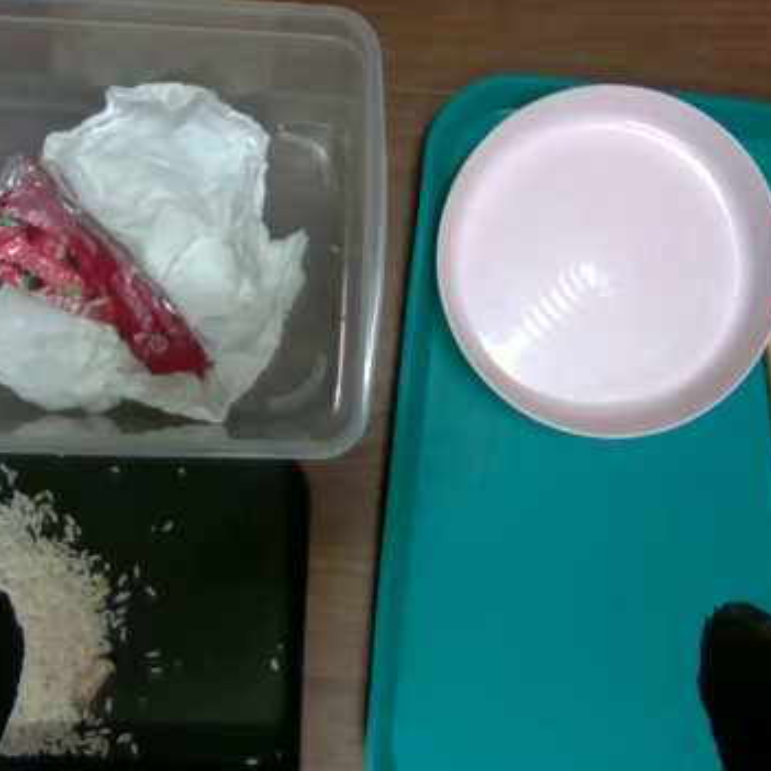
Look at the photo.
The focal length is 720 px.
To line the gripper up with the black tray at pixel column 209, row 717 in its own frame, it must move 26.0 cm down.
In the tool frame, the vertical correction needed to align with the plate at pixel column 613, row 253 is 3.9 cm down.
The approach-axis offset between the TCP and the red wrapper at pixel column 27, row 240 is 26.8 cm.
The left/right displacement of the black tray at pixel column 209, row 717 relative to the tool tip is 8.3 cm left.
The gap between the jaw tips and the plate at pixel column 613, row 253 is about 34.3 cm.
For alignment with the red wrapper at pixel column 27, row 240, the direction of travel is left.
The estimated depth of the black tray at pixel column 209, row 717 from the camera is 38.2 cm.
